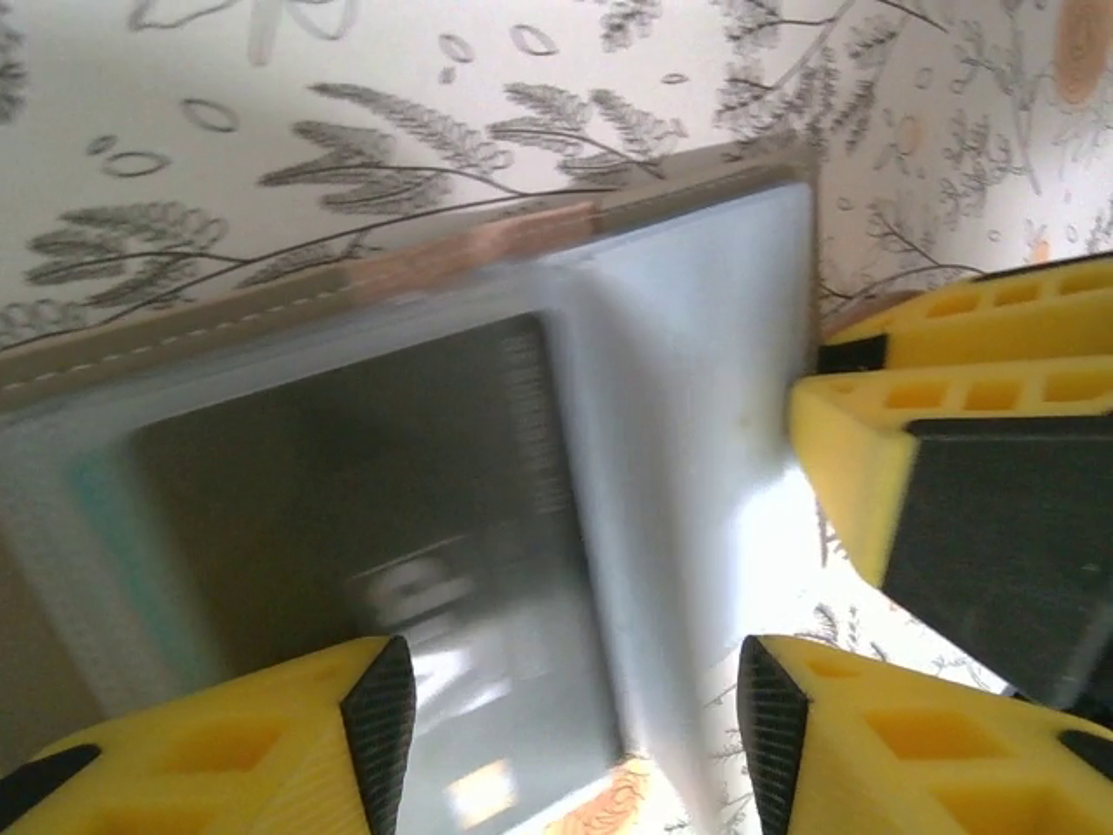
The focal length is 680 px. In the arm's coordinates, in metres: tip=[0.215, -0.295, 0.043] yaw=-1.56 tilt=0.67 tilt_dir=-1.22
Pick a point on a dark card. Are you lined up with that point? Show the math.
Dark card: pixel (400, 522)
Going straight down, the gripper lands at: (490, 601)
Gap right in the picture ≈ -0.014 m
Gap up in the picture ≈ 0.018 m
Picture right, in the arm's axes = (cos(yaw), sin(yaw)) = (cos(-1.56), sin(-1.56)) = (0.011, -1.000)
Picture up, in the arm's axes = (-sin(yaw), cos(yaw)) = (1.000, 0.011)
Move = gap right × picture right + gap up × picture up = -0.014 × (0.011, -1.000) + 0.018 × (1.000, 0.011) = (0.018, 0.014) m
New position = tip + move = (0.215, -0.295) + (0.018, 0.014) = (0.233, -0.281) m
Distance to move = √(0.018² + 0.014²) = 0.023 m
Lined up (within 0.02 m)? 0.023 ≥ 0.02, so no
